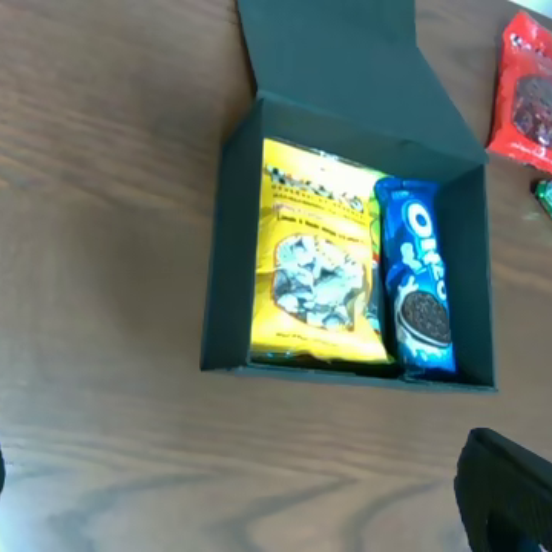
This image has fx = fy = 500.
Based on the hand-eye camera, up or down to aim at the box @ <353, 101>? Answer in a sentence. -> Shift up.
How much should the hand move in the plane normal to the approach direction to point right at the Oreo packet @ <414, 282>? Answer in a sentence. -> It's 148 mm right and 104 mm down in the gripper's frame.
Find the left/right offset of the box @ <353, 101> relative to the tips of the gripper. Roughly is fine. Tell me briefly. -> Estimate: 95 mm right.
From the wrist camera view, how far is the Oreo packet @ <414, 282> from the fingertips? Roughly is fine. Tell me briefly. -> About 331 mm.
